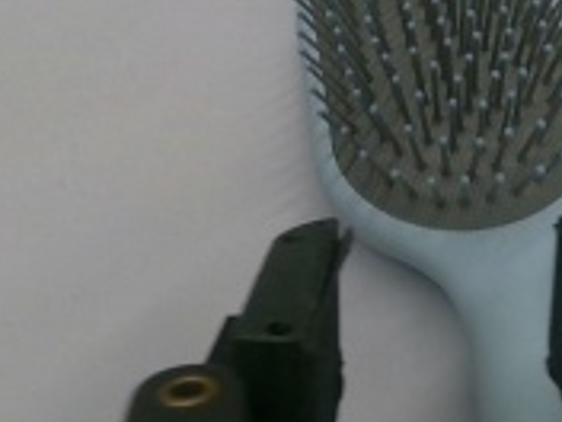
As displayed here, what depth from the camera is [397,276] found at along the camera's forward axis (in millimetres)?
161

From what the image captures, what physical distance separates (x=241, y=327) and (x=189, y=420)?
13mm

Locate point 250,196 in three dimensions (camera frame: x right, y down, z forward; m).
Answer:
(-0.007, -0.004, 0.183)

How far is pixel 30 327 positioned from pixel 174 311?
1.42 inches

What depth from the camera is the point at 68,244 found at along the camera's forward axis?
188mm

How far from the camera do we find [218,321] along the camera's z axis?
0.166 metres

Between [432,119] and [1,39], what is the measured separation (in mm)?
157

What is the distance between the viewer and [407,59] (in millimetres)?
157

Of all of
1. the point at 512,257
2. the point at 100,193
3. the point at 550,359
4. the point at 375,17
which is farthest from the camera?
the point at 100,193

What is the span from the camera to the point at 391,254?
6.22 inches

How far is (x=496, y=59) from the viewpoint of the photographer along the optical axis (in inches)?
5.76

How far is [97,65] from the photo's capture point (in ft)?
0.731

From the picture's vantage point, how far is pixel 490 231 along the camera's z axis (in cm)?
14.6

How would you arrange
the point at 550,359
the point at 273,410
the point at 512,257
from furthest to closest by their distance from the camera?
the point at 512,257 → the point at 550,359 → the point at 273,410

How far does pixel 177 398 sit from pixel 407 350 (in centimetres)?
9.0

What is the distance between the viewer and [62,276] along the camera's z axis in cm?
18.3

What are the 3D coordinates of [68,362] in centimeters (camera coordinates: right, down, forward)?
(-4.9, 3.6, 17.0)

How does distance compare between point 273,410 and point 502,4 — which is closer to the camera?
point 273,410

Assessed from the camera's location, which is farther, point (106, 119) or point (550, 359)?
point (106, 119)

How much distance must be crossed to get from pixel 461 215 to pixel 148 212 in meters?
0.084

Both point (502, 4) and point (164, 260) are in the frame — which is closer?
point (502, 4)

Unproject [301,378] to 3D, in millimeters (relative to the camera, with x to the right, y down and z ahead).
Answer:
(2, 18, 73)

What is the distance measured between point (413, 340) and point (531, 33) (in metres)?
0.073
